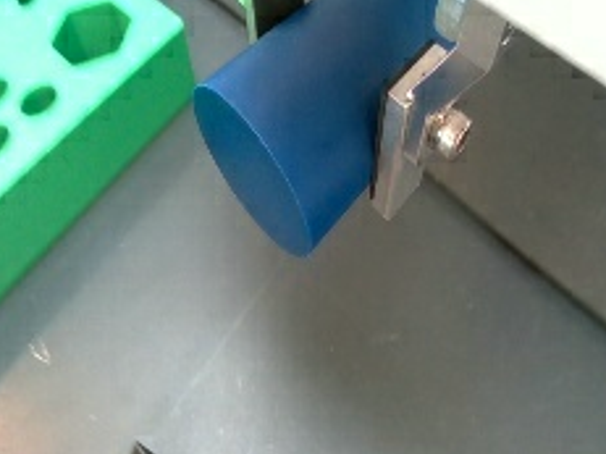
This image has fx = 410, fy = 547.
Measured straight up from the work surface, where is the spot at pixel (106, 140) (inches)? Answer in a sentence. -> Measured up from the work surface, the spot at pixel (106, 140) is at 1.0 inches.
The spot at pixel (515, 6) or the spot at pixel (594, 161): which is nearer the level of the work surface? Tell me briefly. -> The one that's lower is the spot at pixel (594, 161).
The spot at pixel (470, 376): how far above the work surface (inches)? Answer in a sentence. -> Relative to the work surface, the height of the spot at pixel (470, 376) is 0.0 inches.
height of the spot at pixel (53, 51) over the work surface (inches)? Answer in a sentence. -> Relative to the work surface, the height of the spot at pixel (53, 51) is 1.9 inches.
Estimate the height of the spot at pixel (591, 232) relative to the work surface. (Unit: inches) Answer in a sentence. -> Measured up from the work surface, the spot at pixel (591, 232) is at 1.2 inches.
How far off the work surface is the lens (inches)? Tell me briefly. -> The lens's height over the work surface is 9.3 inches.
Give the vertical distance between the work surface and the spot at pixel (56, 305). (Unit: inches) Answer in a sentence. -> Relative to the work surface, the height of the spot at pixel (56, 305) is 0.0 inches.
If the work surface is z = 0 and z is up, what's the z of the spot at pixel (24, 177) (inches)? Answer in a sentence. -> The spot at pixel (24, 177) is 1.8 inches above the work surface.
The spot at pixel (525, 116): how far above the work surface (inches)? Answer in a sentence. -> Relative to the work surface, the height of the spot at pixel (525, 116) is 2.0 inches.
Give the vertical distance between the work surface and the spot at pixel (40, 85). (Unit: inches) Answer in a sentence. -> Relative to the work surface, the height of the spot at pixel (40, 85) is 1.9 inches.
